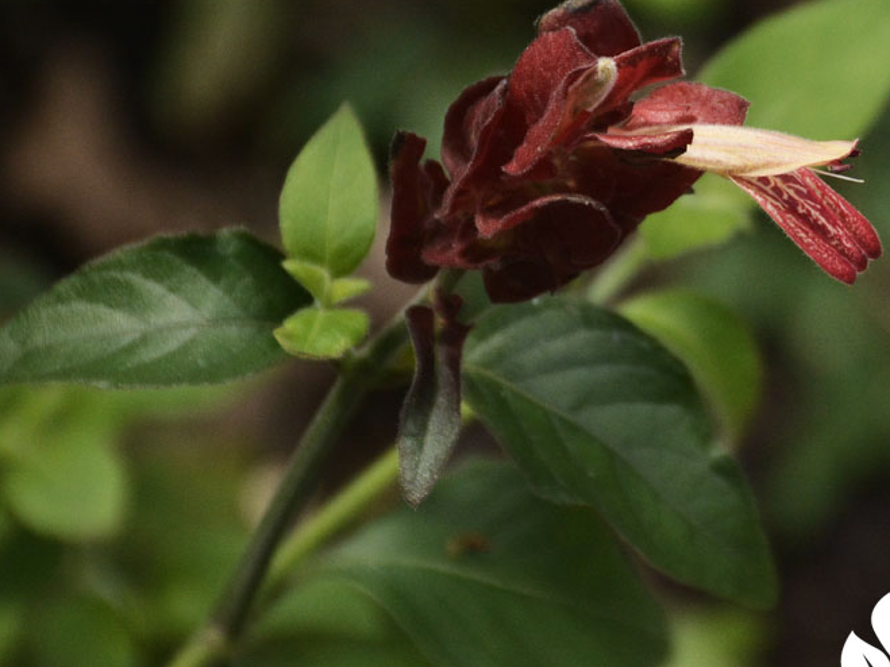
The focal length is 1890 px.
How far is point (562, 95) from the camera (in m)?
0.135
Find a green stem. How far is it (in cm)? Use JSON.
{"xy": [282, 516], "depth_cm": 16.1}
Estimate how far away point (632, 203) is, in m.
0.140
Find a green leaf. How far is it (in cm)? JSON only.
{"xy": [146, 319], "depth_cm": 14.8}
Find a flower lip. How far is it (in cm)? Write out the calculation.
Pixel: (758, 151)
Opposite edges: (658, 130), (855, 154)
Apparent span = sqrt((855 - 658)^2 + (154 - 130)^2) = 198 px
Real span: about 1.5 cm
Distance = focal length * real span / apparent span = 1890 * 1.5 / 198 = 14.3 cm
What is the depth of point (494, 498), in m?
0.187
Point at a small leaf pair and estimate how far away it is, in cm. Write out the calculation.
Pixel: (328, 236)
Opposite edges: (318, 358), (345, 104)
Apparent span = sqrt((345 - 318)^2 + (358 - 104)^2) = 255 px
Real span: about 2.1 cm
Distance = focal length * real span / apparent span = 1890 * 2.1 / 255 = 15.6 cm
